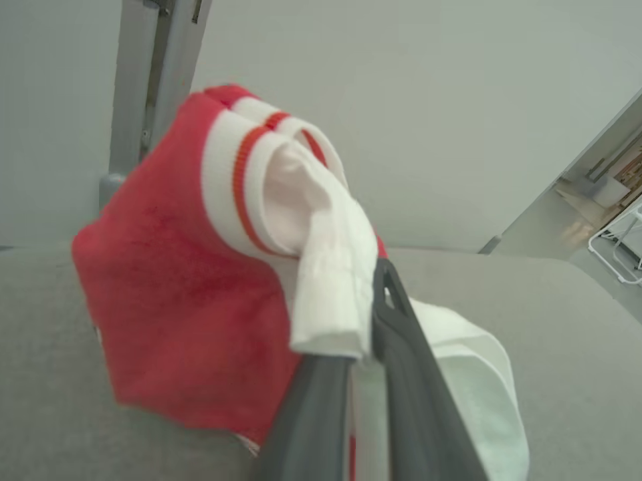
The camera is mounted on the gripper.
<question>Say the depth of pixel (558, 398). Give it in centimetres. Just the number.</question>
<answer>33.8</answer>
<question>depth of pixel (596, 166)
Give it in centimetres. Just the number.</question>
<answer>359.6</answer>
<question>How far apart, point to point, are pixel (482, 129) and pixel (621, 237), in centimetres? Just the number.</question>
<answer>292.8</answer>
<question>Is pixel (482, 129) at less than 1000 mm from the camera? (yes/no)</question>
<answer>yes</answer>
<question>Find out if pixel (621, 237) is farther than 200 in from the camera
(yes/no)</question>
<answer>no</answer>
